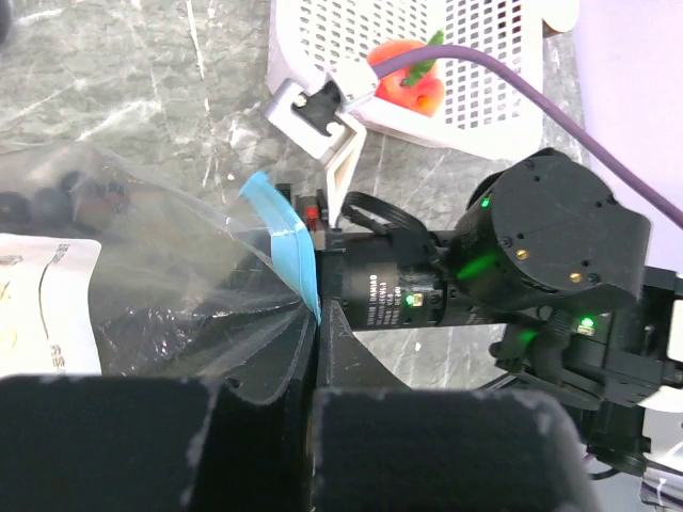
1. Point (139, 393) or point (427, 377): which one is nearer the camera?
point (139, 393)
2. How far off is point (573, 178) from whoever took this picture?
approximately 164 mm
3. Judging from the image, how far is point (250, 57) from point (427, 377)?
approximately 341 mm
4. Measure how far point (626, 80) and point (136, 233) are from each other.
approximately 718 mm
5. For this photo, is point (250, 57) or point (136, 233) closer to the camera?
point (136, 233)
6. Determine whether point (681, 350) is positioned farther from the camera than point (626, 80). (yes/no)
no
7. Point (573, 178) to point (139, 393), how far?
approximately 176 mm
